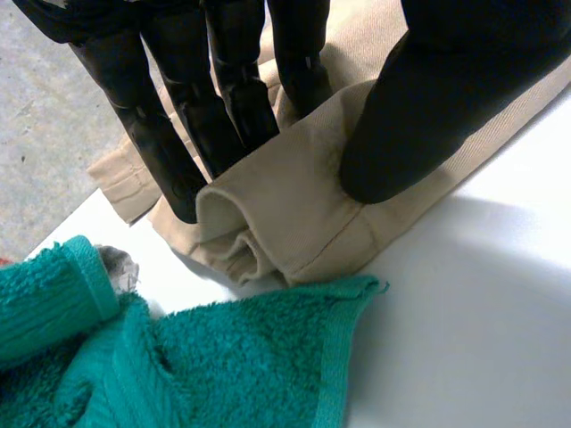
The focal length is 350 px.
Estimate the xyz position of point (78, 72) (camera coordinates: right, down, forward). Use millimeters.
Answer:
(-311, -216, 518)

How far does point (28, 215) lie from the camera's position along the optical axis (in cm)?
52.2

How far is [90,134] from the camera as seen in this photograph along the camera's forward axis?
1.783 ft

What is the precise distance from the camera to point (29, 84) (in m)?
0.49

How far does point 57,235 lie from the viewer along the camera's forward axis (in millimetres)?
506

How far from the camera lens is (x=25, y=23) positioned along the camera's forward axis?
18.79 inches

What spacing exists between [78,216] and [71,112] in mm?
160

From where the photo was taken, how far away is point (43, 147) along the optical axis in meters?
0.51

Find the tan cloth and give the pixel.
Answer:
[285,214]

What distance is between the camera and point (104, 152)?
560mm

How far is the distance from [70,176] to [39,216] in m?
0.07

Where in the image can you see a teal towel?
(178, 357)

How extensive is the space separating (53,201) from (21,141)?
0.10 m

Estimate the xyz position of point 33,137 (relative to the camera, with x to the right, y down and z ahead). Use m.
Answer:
(-0.369, -0.116, 0.506)

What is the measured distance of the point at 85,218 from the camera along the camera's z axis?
18.63 inches
